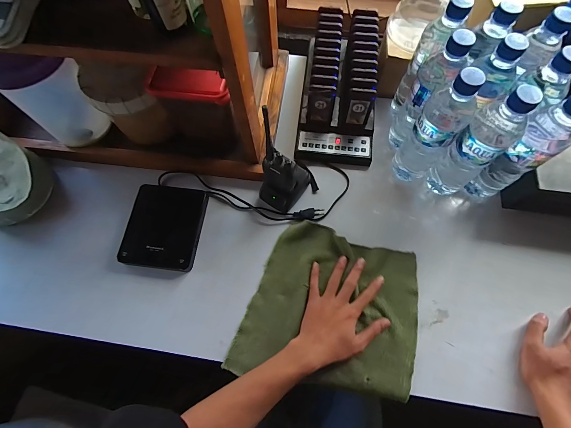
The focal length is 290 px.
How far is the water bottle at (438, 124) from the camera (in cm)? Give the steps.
Endpoints: (482, 70), (395, 175)
Real size ≈ 21.2 cm
Size in pixels = √((482 − 395)² + (175 − 70)²) = 136 px
Distance = focal length × real size / size in pixels = 290 × 21.2 / 136 = 45.2 cm
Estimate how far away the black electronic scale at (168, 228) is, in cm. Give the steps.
Endpoints: (173, 186), (153, 268)
Real size ≈ 15.0 cm
Size in pixels = √((173 − 153)² + (268 − 186)²) = 84 px
Distance = focal length × real size / size in pixels = 290 × 15.0 / 84 = 51.8 cm
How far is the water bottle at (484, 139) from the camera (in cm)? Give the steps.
Endpoints: (427, 187), (540, 88)
Real size ≈ 23.1 cm
Size in pixels = √((540 − 427)² + (187 − 88)²) = 150 px
Distance = focal length × real size / size in pixels = 290 × 23.1 / 150 = 44.7 cm
